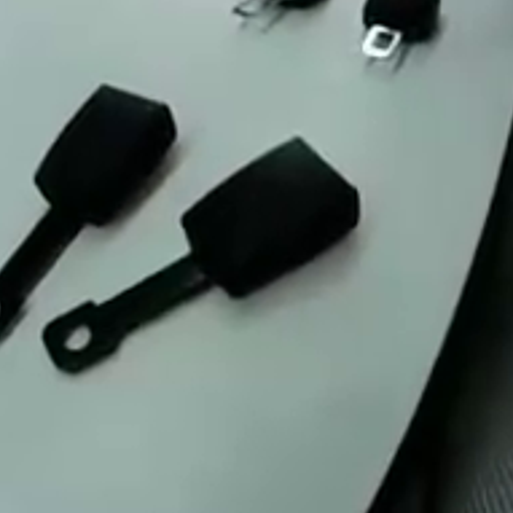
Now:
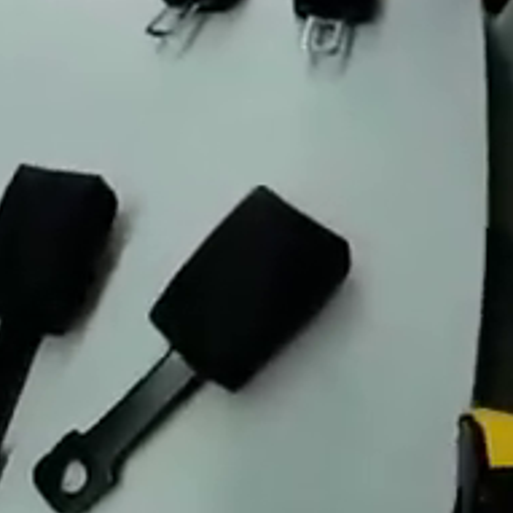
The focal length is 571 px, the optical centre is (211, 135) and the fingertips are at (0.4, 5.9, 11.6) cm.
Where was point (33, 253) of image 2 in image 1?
[92, 157]
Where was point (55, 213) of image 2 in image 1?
[120, 128]
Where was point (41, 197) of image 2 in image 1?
[112, 113]
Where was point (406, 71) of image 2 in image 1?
[450, 83]
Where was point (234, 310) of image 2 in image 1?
[254, 225]
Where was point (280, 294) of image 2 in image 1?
[295, 225]
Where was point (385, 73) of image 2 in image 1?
[431, 83]
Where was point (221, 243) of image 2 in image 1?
[254, 174]
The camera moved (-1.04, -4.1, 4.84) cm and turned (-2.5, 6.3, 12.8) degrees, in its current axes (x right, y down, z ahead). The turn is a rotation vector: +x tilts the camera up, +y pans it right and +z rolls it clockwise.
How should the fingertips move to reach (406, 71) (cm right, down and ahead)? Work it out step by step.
Match in image 1: (450, 83)
Lens distortion: too large to triangulate
Depth ≈ 31.3 cm
Right of the camera ≈ 11.2 cm
Down from the camera ≈ -3.7 cm
From the fingertips = (right, down, depth) - fingertips = (11.2, -3.7, 31.3) - (0.4, 5.9, 11.6) = (10.8, -9.6, 19.7) cm
Between the fingers? no
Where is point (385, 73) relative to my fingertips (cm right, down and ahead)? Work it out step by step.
Match in image 1: (431, 83)
Lens distortion: too large to triangulate
Depth ≈ 31.5 cm
Right of the camera ≈ 9.9 cm
Down from the camera ≈ -3.6 cm
From the fingertips = (right, down, depth) - fingertips = (9.9, -3.6, 31.5) - (0.4, 5.9, 11.6) = (9.5, -9.5, 19.9) cm
Between the fingers? no
